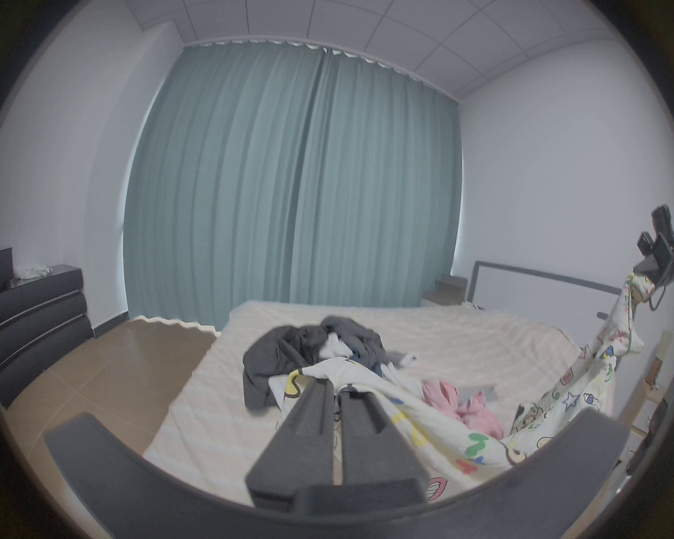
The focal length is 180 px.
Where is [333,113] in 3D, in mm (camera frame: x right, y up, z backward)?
(-24, 1329, -1255)

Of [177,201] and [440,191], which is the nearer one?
[177,201]

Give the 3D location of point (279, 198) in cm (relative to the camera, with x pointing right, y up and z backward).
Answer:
(-42.3, 53.5, -128.1)

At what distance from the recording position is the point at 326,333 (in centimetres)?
55.5

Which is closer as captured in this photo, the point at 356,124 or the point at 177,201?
the point at 177,201

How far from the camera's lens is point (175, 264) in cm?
120.2

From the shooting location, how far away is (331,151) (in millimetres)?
1307

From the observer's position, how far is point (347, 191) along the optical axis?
4.595ft

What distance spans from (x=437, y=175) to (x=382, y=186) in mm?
698

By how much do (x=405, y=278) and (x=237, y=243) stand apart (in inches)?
57.75

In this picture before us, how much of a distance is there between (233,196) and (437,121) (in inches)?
87.59

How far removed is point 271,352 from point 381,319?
75.7 cm

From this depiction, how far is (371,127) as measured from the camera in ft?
4.47

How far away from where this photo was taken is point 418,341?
826mm

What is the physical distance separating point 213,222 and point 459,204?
242.9 centimetres

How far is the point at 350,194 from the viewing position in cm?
140.7

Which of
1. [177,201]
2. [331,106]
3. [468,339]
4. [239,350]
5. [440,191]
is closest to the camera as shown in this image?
[239,350]

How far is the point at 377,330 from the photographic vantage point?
916 millimetres

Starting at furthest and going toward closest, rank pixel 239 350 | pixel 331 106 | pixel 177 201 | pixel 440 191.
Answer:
pixel 440 191 → pixel 331 106 → pixel 177 201 → pixel 239 350

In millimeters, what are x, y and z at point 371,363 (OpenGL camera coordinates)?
(98, -264, -468)

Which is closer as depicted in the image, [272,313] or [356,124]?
[272,313]

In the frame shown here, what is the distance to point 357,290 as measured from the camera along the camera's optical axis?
5.059 ft

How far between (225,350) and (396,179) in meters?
1.70
